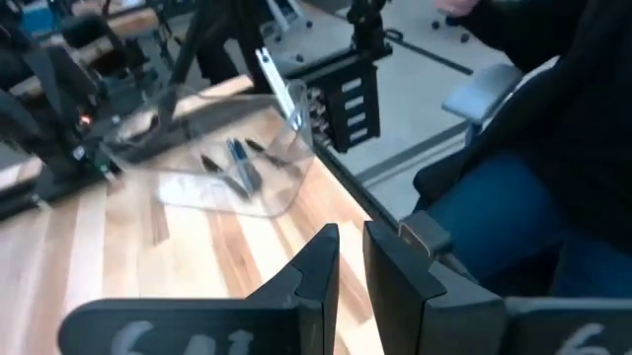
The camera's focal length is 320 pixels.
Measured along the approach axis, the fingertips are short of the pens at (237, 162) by 0.37 m.
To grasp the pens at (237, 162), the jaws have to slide left.
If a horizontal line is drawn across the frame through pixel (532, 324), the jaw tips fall above it.
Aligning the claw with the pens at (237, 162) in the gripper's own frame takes 0.14 m to the left and 0.08 m down.
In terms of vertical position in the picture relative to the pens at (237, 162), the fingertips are further down.
